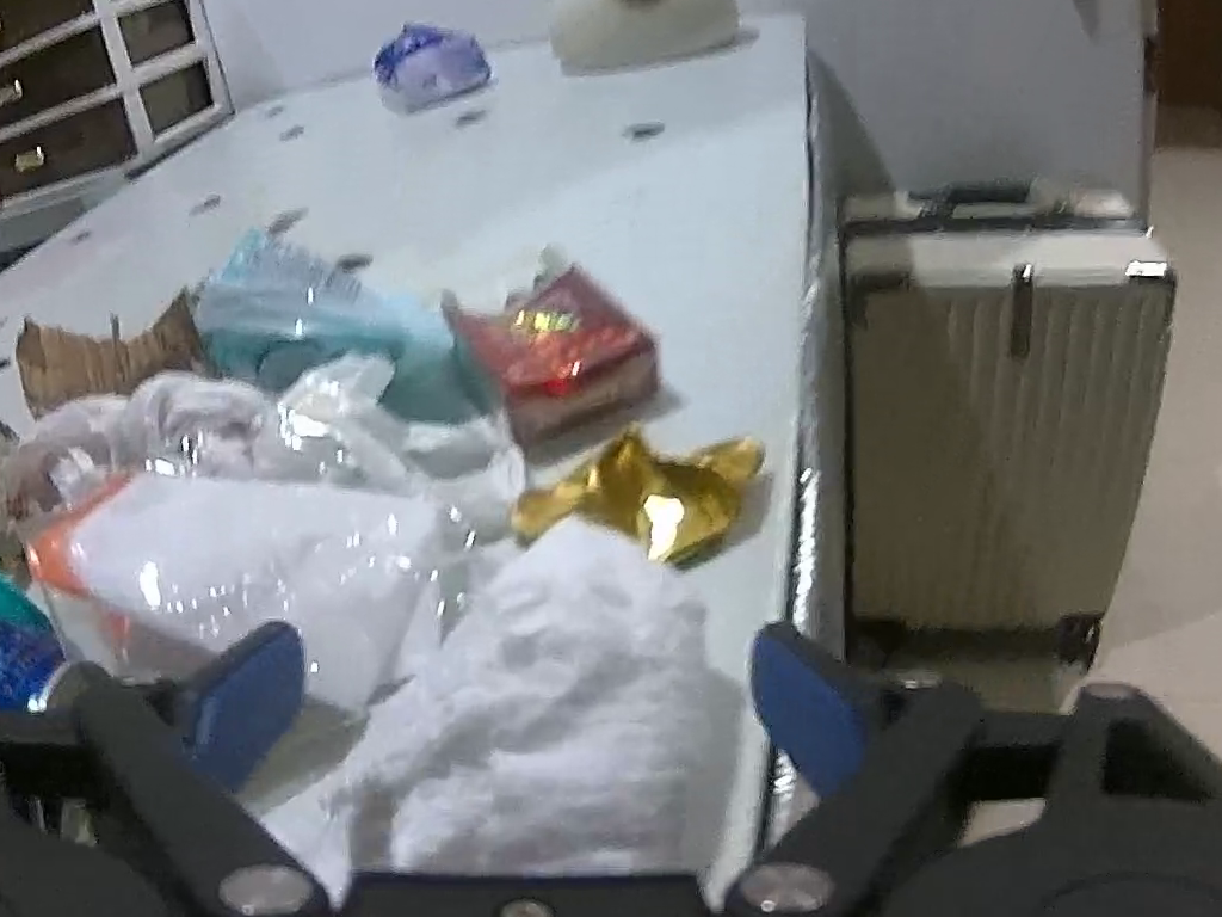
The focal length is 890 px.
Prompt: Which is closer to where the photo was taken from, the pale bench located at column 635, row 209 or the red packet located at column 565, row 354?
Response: the red packet

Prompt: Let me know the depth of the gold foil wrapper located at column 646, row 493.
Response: ~0.241 m

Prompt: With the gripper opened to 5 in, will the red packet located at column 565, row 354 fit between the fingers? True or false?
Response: true

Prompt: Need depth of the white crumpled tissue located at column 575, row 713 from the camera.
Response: ~0.158 m

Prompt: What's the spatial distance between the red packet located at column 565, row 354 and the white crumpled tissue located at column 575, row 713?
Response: ~0.158 m

